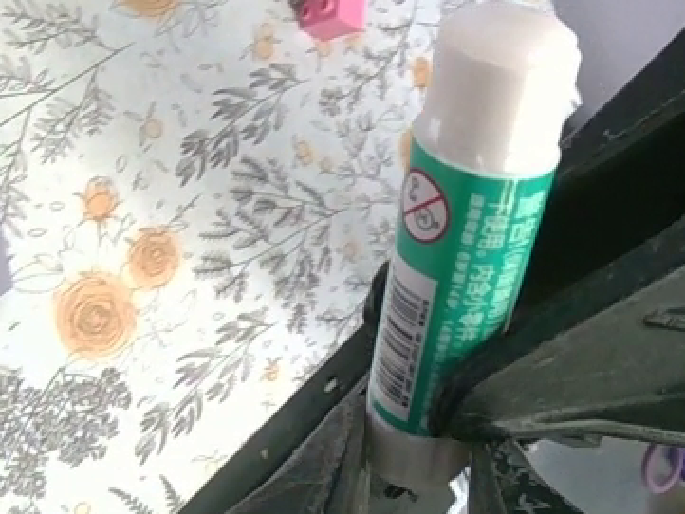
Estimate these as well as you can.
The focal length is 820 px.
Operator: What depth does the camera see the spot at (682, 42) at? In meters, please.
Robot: 0.135 m
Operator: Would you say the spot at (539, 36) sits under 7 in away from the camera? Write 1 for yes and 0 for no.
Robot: 1
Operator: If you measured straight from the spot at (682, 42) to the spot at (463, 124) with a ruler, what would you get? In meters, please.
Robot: 0.061 m
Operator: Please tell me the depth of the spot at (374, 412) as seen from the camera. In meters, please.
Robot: 0.128 m
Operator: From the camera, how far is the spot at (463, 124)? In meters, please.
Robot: 0.098 m
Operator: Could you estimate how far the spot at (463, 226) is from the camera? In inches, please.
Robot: 4.1 in
